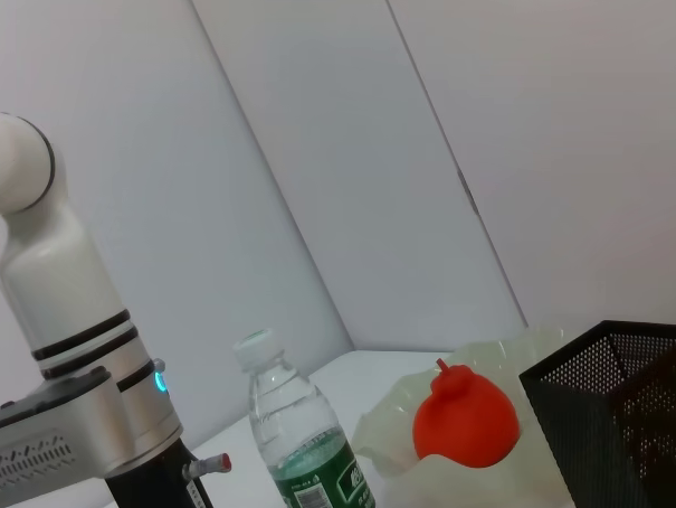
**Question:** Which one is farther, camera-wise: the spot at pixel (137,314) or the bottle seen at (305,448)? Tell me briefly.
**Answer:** the spot at pixel (137,314)

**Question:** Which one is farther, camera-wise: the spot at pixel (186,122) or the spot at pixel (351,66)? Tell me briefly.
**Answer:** the spot at pixel (186,122)

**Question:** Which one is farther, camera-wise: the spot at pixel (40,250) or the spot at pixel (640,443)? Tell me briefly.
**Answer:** the spot at pixel (40,250)

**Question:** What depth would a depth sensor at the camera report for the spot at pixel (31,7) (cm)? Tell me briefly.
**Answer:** About 87.8 centimeters from the camera.

